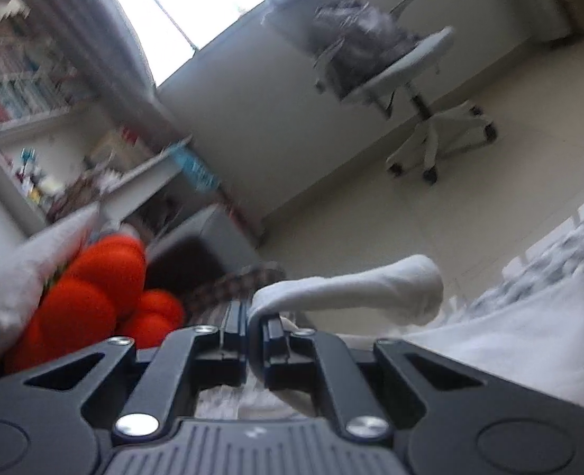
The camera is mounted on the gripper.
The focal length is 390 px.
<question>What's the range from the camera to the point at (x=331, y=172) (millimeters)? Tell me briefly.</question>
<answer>In this image, the depth of the point at (x=331, y=172) is roughly 2246 mm.</answer>
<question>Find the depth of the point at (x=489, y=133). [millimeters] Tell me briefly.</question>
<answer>The camera is separated from the point at (x=489, y=133) by 1434 mm.</answer>
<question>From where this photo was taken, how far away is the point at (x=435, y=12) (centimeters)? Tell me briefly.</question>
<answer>From the lens, the point at (x=435, y=12) is about 182.4 cm away.</answer>
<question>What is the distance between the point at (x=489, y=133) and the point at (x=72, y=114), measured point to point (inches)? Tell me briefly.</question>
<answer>The point at (x=489, y=133) and the point at (x=72, y=114) are 79.7 in apart.</answer>
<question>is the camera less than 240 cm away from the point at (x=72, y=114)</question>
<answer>Yes</answer>
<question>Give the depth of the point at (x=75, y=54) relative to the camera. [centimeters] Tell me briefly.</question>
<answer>The point at (x=75, y=54) sits 180.7 cm from the camera.</answer>
